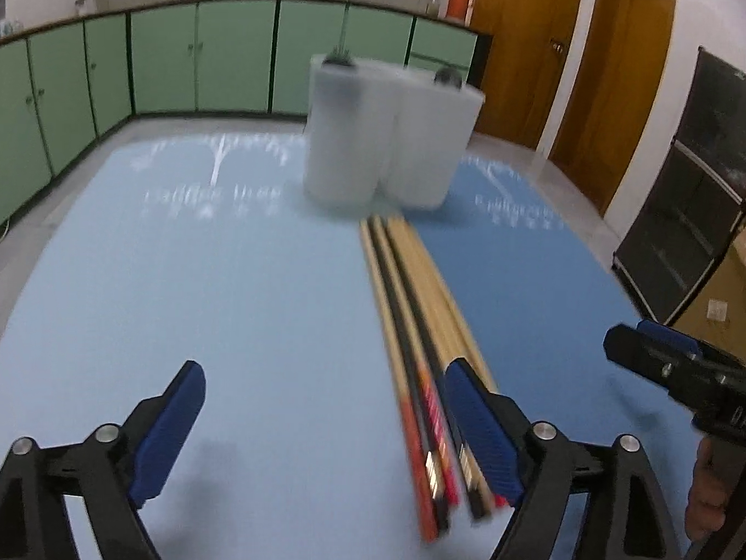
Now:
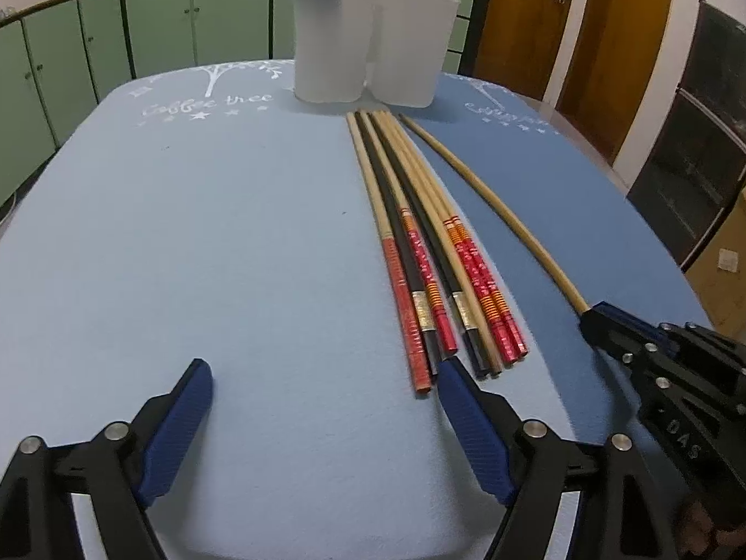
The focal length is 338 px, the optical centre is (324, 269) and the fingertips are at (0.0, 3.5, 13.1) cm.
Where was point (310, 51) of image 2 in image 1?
[326, 148]
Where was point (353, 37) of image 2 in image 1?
[372, 137]
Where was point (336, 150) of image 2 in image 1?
[349, 265]
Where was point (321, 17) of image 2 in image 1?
[340, 114]
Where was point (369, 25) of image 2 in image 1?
[390, 125]
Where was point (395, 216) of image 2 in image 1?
[408, 350]
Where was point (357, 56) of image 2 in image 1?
[374, 157]
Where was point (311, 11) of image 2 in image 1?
[330, 108]
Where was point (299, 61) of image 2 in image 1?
[313, 153]
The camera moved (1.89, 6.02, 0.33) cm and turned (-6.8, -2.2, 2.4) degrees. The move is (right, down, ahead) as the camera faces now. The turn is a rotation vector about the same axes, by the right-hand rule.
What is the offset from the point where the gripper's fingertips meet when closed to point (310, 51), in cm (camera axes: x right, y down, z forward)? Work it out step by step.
Match in image 1: (326, 148)
Lens distortion: too large to triangulate
Estimated depth ≈ 25.0 cm
Right of the camera ≈ -1.2 cm
Down from the camera ≈ -19.0 cm
From the fingertips = (right, down, depth) − fingertips = (-1.2, -19.0, 25.0) − (0.0, 3.5, 13.1) = (-1.2, -22.5, 11.9) cm
Between the fingers? no
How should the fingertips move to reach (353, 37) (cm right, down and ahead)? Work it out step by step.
Match in image 1: (372, 137)
Lens distortion: too large to triangulate
Estimated depth ≈ 24.0 cm
Right of the camera ≈ 2.5 cm
Down from the camera ≈ -20.0 cm
From the fingertips = (right, down, depth) − fingertips = (2.5, -20.0, 24.0) − (0.0, 3.5, 13.1) = (2.5, -23.5, 10.9) cm
Between the fingers? no
